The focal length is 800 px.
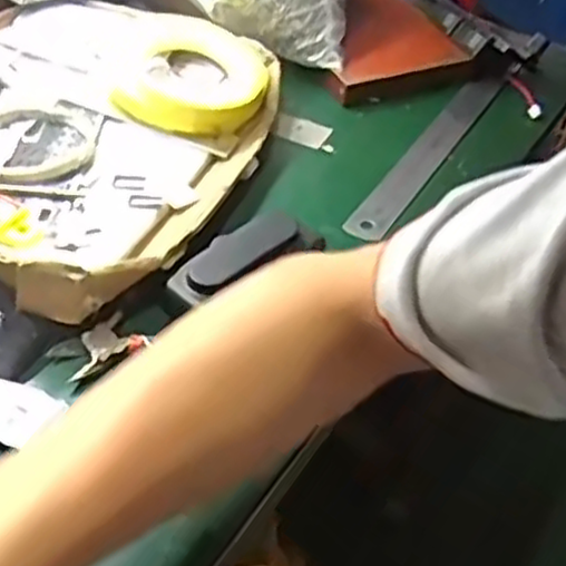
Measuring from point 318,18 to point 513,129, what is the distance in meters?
0.173

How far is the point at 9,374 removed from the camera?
414 millimetres

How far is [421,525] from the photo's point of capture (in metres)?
1.166

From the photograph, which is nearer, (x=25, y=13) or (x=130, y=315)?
(x=130, y=315)

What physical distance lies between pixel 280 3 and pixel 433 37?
140mm

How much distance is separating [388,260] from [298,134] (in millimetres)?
314

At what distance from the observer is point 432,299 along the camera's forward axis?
0.296 m

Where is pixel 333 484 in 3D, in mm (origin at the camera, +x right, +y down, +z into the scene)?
(71, 291, 1181)

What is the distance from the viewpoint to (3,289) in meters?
0.430

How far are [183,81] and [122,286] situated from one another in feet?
0.735

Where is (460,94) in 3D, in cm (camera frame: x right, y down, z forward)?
(13.7, -14.8, 65.5)

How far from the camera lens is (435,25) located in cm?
69.9

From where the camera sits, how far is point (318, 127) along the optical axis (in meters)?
0.616

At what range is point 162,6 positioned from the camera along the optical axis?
732 millimetres

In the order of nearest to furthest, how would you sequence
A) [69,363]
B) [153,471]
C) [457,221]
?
[153,471] → [457,221] → [69,363]

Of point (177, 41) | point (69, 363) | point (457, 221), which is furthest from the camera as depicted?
point (177, 41)

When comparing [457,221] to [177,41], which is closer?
[457,221]

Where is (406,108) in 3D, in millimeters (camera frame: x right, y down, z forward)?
(95, -138, 653)

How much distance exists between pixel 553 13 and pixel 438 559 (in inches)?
40.96

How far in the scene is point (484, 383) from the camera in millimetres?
298

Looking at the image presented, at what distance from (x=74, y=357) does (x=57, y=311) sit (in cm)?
2.7

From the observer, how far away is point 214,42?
2.021 feet

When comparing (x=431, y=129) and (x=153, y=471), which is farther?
(x=431, y=129)
